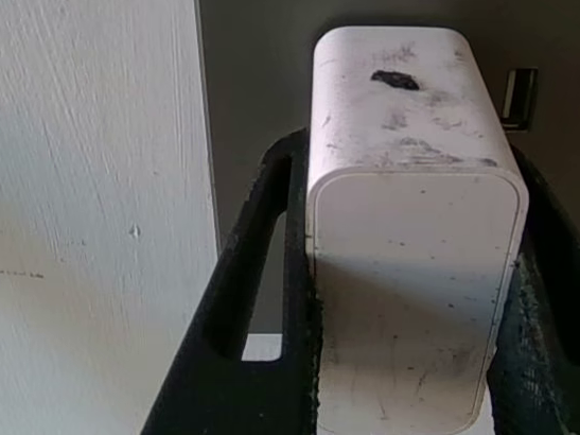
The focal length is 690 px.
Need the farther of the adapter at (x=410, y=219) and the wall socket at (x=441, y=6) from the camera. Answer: the wall socket
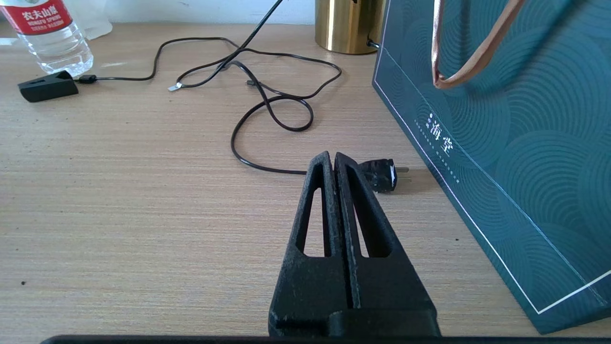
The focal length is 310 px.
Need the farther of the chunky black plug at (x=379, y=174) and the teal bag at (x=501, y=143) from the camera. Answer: the chunky black plug
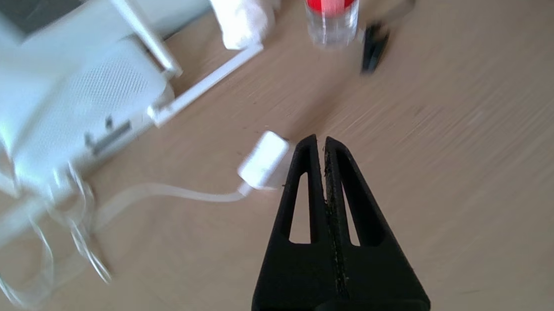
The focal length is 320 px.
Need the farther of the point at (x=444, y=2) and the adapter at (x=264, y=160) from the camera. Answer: the point at (x=444, y=2)
